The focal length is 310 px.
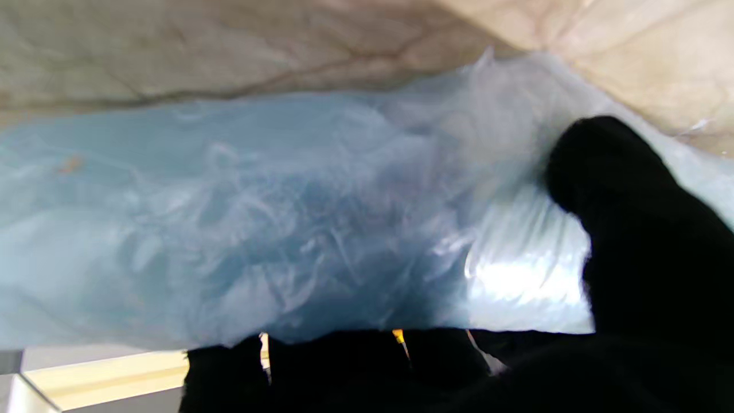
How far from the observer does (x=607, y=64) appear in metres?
0.091

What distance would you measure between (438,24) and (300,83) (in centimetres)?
3.6

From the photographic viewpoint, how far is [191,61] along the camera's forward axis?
76 mm

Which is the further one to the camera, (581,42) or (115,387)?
(115,387)

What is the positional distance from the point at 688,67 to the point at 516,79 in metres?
0.065

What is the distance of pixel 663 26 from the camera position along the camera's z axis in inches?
3.08

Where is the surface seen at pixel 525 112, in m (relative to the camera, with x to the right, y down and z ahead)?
(0.042, -0.025, 0.083)

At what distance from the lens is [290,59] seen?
0.257 feet

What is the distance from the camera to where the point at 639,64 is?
0.093 m

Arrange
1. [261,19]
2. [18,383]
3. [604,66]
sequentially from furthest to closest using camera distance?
[18,383], [604,66], [261,19]

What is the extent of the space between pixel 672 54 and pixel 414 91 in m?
0.078

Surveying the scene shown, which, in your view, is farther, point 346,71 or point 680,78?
point 680,78

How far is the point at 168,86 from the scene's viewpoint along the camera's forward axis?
8.4 centimetres

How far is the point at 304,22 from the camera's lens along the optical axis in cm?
6.8

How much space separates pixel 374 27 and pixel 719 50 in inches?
4.06

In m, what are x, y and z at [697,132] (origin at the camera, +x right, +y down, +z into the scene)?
(0.162, -0.036, 0.150)

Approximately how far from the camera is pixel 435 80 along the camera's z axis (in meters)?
0.084

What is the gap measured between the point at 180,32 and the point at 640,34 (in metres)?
0.113

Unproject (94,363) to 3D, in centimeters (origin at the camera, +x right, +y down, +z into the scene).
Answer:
(-25.5, 14.7, 28.9)

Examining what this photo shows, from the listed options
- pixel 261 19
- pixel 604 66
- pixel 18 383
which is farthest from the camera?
pixel 18 383

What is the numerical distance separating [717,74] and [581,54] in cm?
6.2

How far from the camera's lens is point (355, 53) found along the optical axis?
79 millimetres
